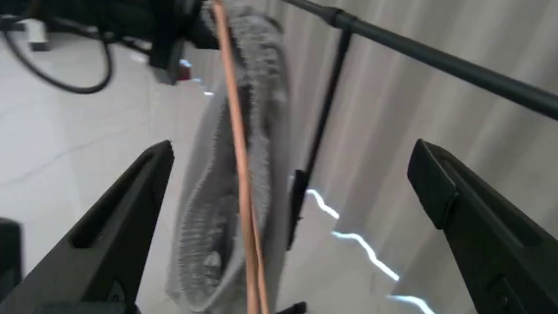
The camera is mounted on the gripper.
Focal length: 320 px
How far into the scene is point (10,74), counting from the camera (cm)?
About 245.2 cm from the camera.
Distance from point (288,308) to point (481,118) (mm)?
Around 997 mm.
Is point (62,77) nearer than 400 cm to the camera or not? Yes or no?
Yes
